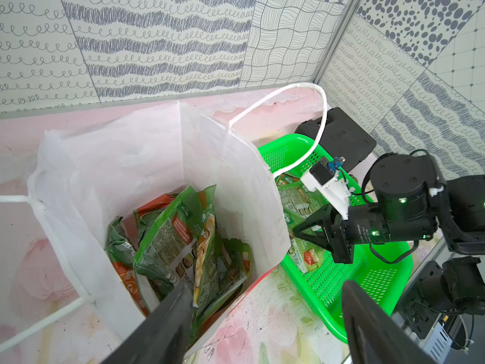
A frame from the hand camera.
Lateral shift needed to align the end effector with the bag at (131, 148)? 15.6 centimeters left
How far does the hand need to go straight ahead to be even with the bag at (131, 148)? About 16.2 centimeters
